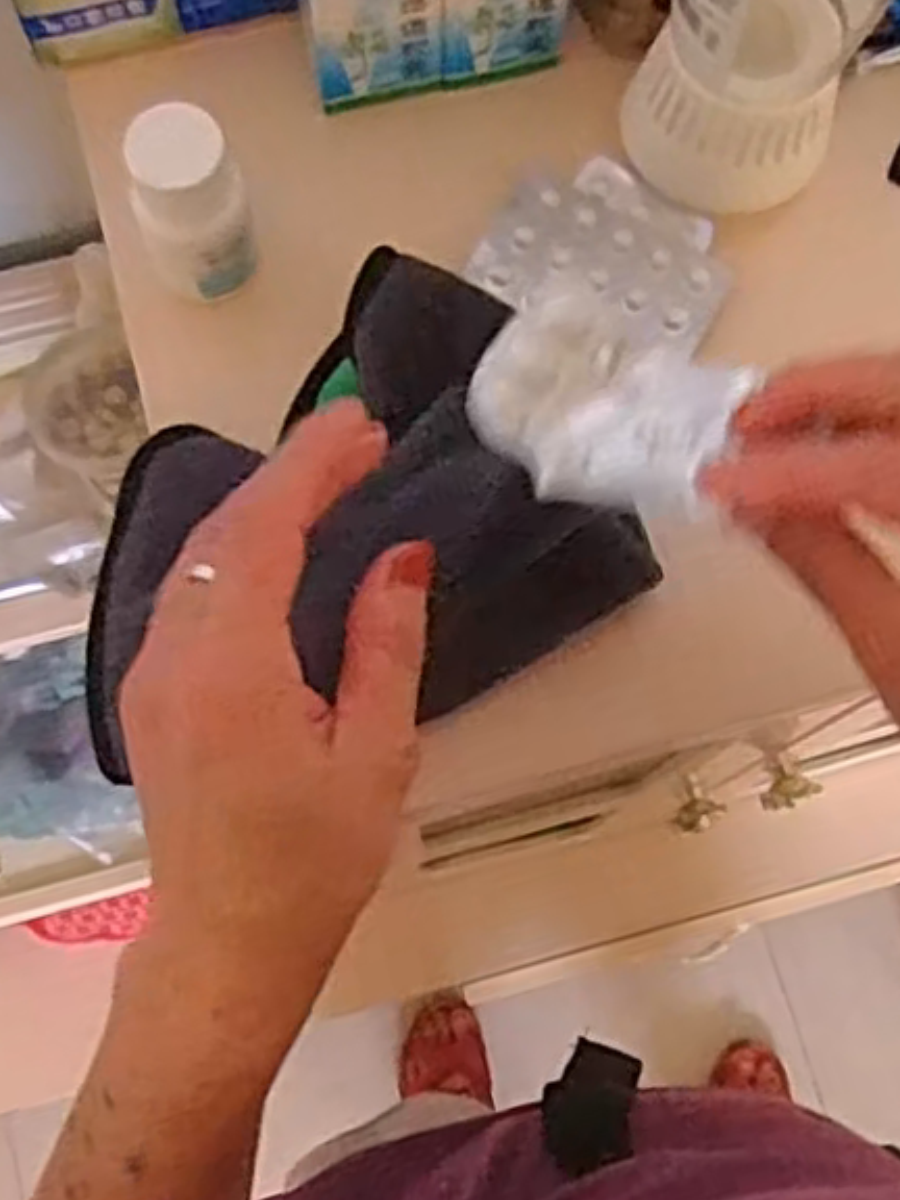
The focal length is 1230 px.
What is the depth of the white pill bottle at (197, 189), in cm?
41.6
